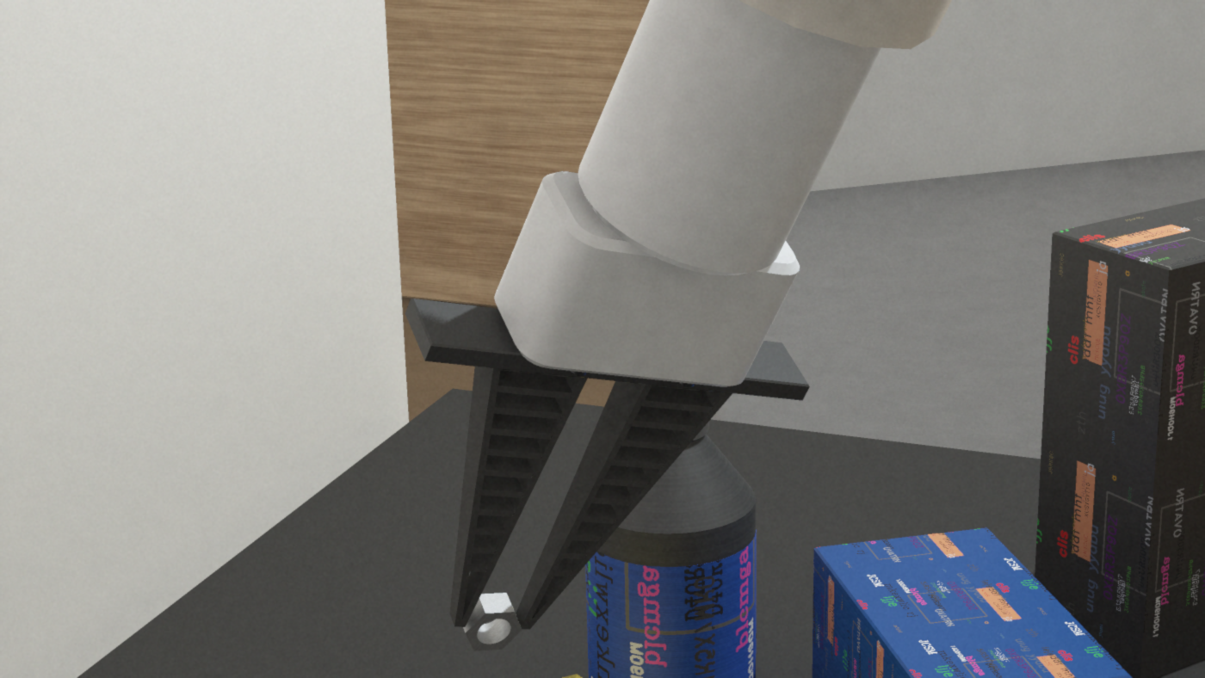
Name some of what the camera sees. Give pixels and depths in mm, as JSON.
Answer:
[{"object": "bottle", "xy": [678, 577], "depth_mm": 750}]

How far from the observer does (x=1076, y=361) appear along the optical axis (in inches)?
32.07

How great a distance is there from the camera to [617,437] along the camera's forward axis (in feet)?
1.903

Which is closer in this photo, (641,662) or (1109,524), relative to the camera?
(641,662)

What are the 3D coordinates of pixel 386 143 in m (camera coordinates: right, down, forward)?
(-0.121, -0.109, 1.135)

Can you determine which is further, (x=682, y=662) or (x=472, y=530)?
(x=682, y=662)

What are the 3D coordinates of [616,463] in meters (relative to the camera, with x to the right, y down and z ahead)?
(0.004, 0.036, 0.587)

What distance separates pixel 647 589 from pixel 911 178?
10.732ft

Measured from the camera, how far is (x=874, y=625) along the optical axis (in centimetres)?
71.9

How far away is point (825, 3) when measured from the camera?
47.0 cm

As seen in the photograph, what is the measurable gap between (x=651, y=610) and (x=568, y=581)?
0.146 m

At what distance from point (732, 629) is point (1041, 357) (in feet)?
7.503

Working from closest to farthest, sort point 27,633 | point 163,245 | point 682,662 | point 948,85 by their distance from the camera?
point 682,662 → point 27,633 → point 163,245 → point 948,85

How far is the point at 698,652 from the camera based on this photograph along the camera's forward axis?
761 mm

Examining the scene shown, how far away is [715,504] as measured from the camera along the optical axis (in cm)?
75.1

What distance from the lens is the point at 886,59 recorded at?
3852mm

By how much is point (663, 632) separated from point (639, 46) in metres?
0.307

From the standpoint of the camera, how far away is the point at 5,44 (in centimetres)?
81.9
